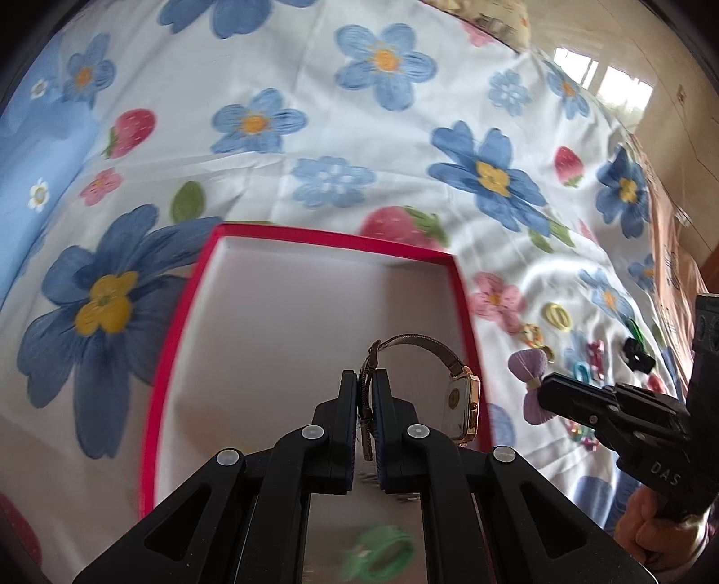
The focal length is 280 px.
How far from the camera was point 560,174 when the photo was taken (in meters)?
0.496

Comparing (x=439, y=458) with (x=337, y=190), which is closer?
(x=439, y=458)

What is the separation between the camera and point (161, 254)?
0.215m

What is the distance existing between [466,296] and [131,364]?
27.5 centimetres

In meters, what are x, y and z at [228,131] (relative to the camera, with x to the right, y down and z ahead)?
(-0.204, -0.264, 0.316)

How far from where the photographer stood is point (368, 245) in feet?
0.771

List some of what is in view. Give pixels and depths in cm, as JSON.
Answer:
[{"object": "red box", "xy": [155, 404], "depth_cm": 12.3}, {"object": "bow", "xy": [533, 378], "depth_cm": 14.4}, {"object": "gold square watch", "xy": [463, 404], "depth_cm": 11.8}]

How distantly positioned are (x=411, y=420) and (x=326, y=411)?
31 mm

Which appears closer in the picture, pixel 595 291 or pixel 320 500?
pixel 320 500

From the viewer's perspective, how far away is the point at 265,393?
0.557ft

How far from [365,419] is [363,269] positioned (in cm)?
15.3

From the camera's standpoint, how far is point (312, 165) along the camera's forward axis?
0.342 metres

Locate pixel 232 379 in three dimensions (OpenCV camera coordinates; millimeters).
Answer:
(-89, 49, 168)

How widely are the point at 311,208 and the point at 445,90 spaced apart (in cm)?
34.2

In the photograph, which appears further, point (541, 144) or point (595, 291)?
point (541, 144)

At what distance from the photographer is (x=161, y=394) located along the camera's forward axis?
0.427ft

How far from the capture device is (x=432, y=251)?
242mm

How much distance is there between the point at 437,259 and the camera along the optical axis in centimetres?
24.7
